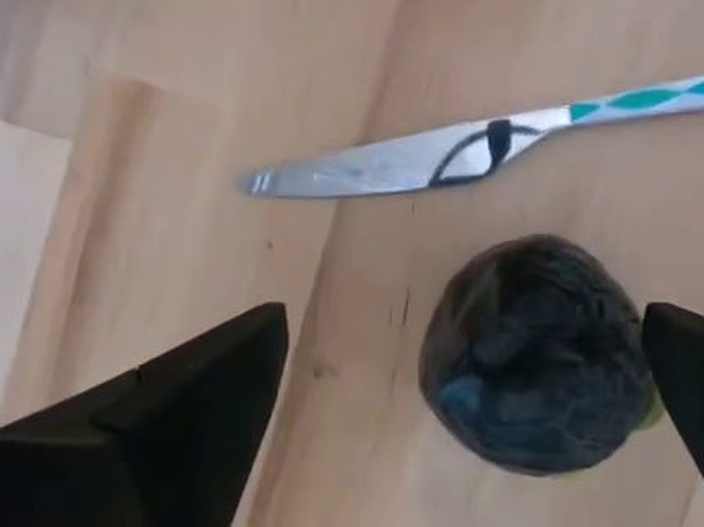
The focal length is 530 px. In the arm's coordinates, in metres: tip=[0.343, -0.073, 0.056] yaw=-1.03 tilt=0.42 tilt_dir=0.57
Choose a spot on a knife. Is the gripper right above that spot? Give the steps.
Knife: pixel (581, 121)
Going straight down, the gripper lands at: (466, 324)
Offset right in the image ~ 0.040 m
Offset up in the image ~ 0.060 m
Image right, in the arm's axes = (cos(yaw), sin(yaw)) = (cos(-1.03), sin(-1.03)) = (0.515, -0.857)
Image up, in the arm's axes = (-sin(yaw), cos(yaw)) = (0.857, 0.515)
Move = offset right * image right + offset up * image up = 0.040 * (0.515, -0.857) + 0.060 * (0.857, 0.515) = (0.072, -0.003) m
New position = tip + move = (0.343, -0.073) + (0.072, -0.003) = (0.415, -0.076) m
Distance to move = sqrt(0.072**2 + (-0.003)**2) = 0.072 m
Lined up (within 0.02 m)? 0.072 >= 0.02, so no
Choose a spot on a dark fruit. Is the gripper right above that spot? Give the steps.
Dark fruit: pixel (537, 353)
Going straight down, the gripper lands at: (466, 324)
Offset right in the image ~ 0.016 m
Offset up in the image ~ -0.006 m
Image right, in the arm's axes = (cos(yaw), sin(yaw)) = (cos(-1.03), sin(-1.03)) = (0.515, -0.857)
Image up, in the arm's axes = (-sin(yaw), cos(yaw)) = (0.857, 0.515)
Move = offset right * image right + offset up * image up = 0.016 * (0.515, -0.857) + (-0.006) * (0.857, 0.515) = (0.003, -0.017) m
New position = tip + move = (0.343, -0.073) + (0.003, -0.017) = (0.346, -0.090) m
Distance to move = sqrt(0.003**2 + (-0.017)**2) = 0.017 m
Lined up (within 0.02 m)? 0.017 < 0.02, so yes
